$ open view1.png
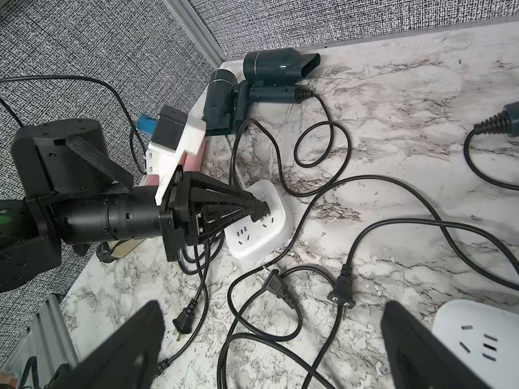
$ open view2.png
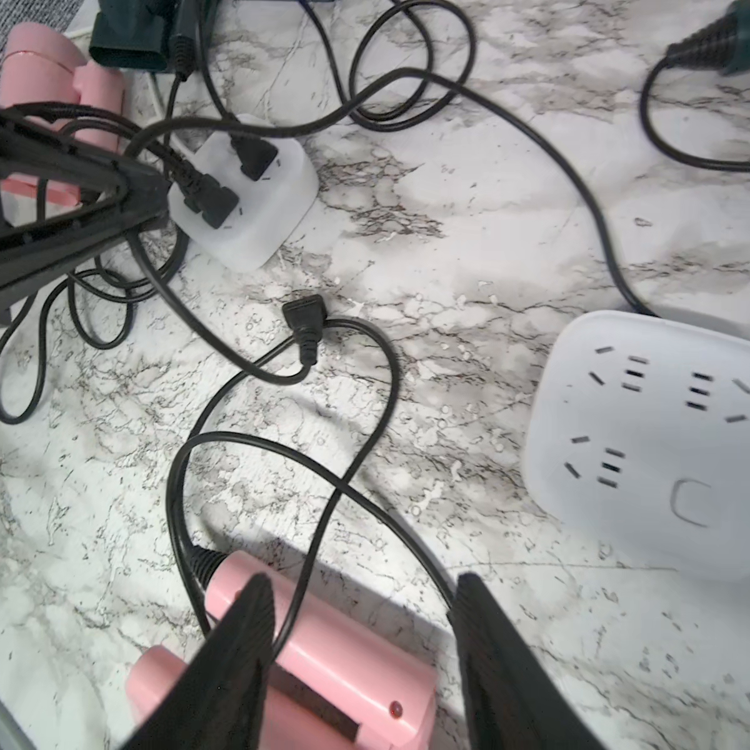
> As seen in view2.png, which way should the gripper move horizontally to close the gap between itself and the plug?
left
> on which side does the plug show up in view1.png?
right
